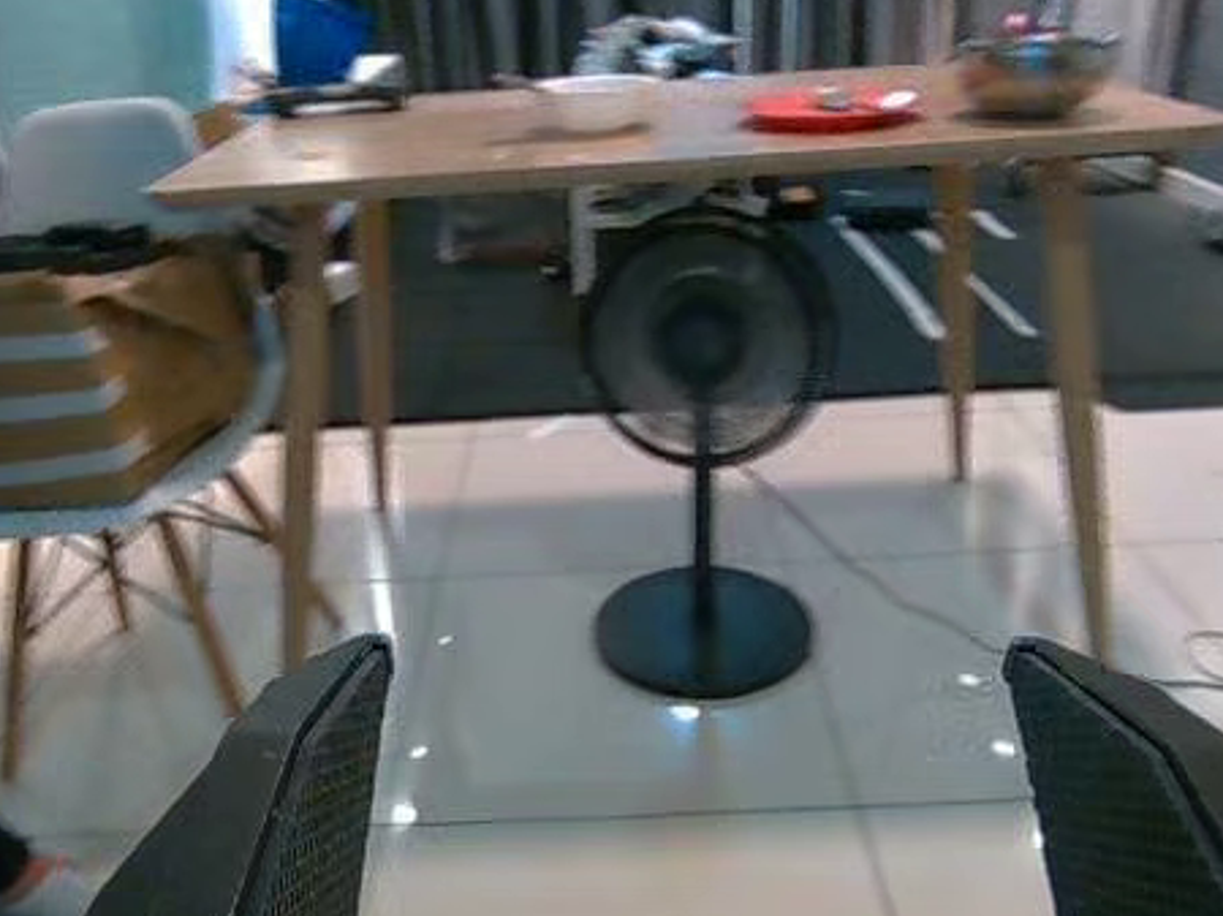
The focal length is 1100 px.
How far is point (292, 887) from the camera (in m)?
0.078
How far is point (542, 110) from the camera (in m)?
1.189
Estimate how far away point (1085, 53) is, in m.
1.045
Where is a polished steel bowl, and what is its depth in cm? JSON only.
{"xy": [1034, 74], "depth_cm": 105.4}
